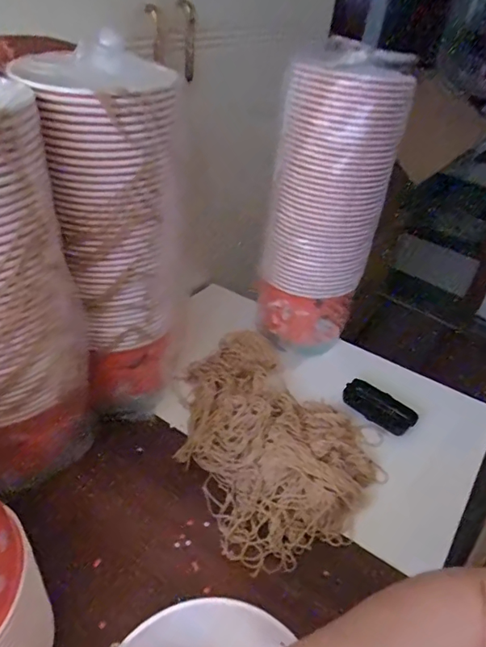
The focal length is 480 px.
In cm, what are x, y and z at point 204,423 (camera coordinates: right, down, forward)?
(-5.2, 13.5, 64.8)

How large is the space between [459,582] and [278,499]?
0.239m

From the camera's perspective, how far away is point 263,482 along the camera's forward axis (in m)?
0.582

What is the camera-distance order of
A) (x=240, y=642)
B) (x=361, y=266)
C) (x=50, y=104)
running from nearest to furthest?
1. (x=240, y=642)
2. (x=50, y=104)
3. (x=361, y=266)

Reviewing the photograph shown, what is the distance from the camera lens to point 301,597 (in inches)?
20.28

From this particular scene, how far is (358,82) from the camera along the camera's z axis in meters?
0.601

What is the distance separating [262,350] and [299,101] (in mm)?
373

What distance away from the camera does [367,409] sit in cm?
73.8

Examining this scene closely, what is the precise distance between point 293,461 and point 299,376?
25.3cm

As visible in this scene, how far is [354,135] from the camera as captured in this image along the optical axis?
2.075 ft

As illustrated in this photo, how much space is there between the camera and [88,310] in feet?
1.870

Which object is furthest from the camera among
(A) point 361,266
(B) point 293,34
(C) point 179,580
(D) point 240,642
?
(A) point 361,266

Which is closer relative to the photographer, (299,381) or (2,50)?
(2,50)

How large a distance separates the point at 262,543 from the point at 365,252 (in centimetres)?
44.2

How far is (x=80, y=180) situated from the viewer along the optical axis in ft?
1.555

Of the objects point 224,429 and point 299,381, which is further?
point 299,381

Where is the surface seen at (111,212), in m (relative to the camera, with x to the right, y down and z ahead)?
(-0.139, -0.117, 0.504)

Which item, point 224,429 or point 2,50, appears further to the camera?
point 224,429

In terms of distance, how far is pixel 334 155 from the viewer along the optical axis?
2.136 ft

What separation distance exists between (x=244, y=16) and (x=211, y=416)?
0.538 m

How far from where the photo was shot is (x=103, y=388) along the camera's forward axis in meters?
0.624

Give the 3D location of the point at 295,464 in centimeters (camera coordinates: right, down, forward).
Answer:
(6.5, 17.2, 58.6)

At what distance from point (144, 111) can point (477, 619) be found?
500 mm
